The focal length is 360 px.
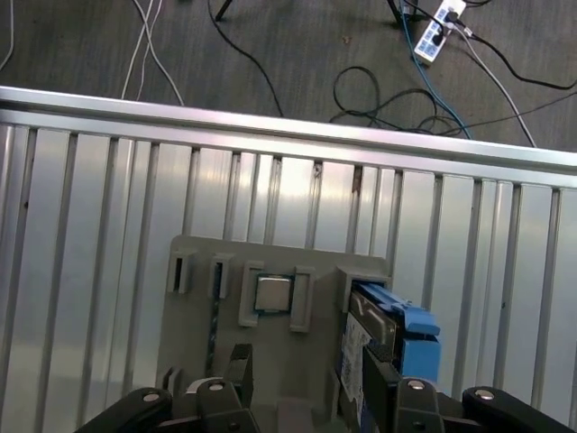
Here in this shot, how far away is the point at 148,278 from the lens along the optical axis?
13.57 inches

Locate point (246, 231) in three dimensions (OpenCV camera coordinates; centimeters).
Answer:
(-3.8, 1.0, 34.7)

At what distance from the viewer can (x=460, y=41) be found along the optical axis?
120.6 centimetres

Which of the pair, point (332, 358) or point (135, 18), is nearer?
point (332, 358)

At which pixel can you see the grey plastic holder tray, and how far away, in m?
[271, 362], 0.336 m

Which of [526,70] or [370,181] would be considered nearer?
[370,181]

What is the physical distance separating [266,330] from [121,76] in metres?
1.168

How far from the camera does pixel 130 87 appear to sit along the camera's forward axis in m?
1.190

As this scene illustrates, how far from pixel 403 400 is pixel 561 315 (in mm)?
346

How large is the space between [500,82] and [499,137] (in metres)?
0.190

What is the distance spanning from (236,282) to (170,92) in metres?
1.042

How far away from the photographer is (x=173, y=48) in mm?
1194

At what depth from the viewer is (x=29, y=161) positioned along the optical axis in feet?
1.144

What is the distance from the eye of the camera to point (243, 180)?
0.348 metres

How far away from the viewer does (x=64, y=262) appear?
34.3cm

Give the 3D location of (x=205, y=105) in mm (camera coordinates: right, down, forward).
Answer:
(-271, -386, 1193)

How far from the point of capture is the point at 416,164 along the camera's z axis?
0.351 meters

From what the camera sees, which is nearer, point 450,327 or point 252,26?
point 450,327
